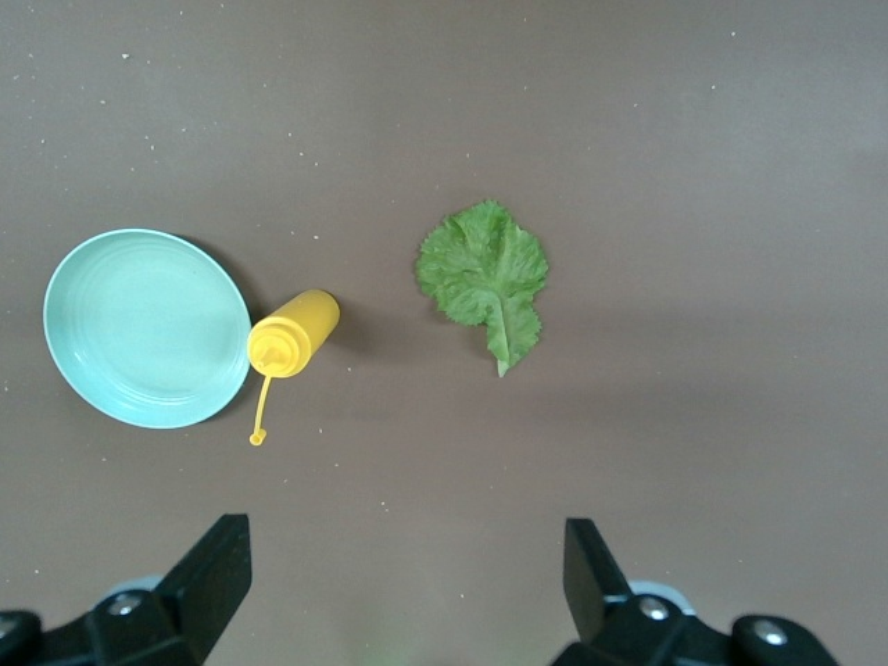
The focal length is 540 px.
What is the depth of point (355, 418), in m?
0.566
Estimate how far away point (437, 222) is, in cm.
51.6
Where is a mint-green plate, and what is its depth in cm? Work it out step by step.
Location: (146, 319)
Endpoints: (140, 425), (153, 230)
Size in the image = √((153 − 140)² + (425 − 230)²) = 195 px
Real size ≈ 19.8 cm
Depth = focal length × real size ÷ size in the image = 540 × 19.8 ÷ 195 = 54.8 cm
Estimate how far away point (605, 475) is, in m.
0.586
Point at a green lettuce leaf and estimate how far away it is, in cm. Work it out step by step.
Location: (482, 267)
Endpoints: (441, 224), (539, 330)
Size in the image = √((539 − 441)² + (330 − 224)²) = 144 px
Real size ≈ 14.3 cm
Depth = focal length × real size ÷ size in the image = 540 × 14.3 ÷ 144 = 53.6 cm
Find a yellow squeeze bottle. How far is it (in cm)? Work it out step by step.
Location: (285, 340)
Endpoints: (247, 341), (297, 373)
Size in the image = √((297 − 247)² + (373 − 341)²) = 59 px
Real size ≈ 4.2 cm
Depth = focal length × real size ÷ size in the image = 540 × 4.2 ÷ 59 = 38.4 cm
